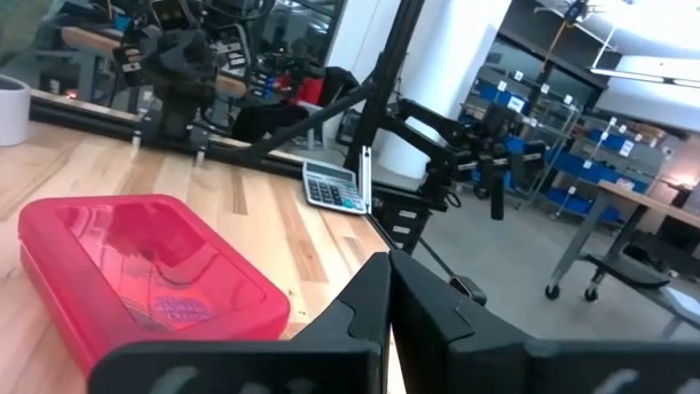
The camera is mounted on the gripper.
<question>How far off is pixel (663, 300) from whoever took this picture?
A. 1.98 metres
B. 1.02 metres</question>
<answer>A</answer>
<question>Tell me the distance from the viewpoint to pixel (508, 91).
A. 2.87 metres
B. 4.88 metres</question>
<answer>B</answer>
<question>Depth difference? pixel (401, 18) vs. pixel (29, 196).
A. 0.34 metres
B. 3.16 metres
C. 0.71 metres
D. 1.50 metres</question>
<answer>A</answer>
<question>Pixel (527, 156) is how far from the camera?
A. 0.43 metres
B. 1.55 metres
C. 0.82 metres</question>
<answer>C</answer>
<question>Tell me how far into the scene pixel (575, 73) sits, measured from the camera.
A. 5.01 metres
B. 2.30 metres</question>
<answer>A</answer>
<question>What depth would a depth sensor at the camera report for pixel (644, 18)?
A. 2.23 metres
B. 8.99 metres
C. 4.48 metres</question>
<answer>C</answer>
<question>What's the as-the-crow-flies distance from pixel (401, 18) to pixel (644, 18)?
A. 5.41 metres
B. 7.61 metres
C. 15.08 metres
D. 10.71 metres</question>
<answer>A</answer>
